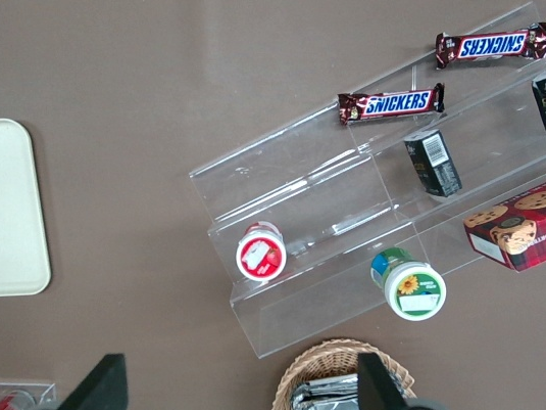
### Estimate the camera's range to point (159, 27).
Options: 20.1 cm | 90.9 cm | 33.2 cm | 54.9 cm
54.9 cm

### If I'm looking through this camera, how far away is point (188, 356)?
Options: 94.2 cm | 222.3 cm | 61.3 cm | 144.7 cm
61.3 cm

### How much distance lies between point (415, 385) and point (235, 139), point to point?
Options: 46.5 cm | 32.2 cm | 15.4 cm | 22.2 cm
46.5 cm

